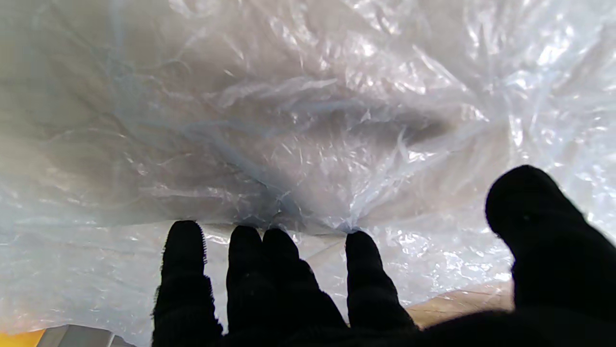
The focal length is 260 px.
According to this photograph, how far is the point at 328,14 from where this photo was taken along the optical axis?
0.09 meters
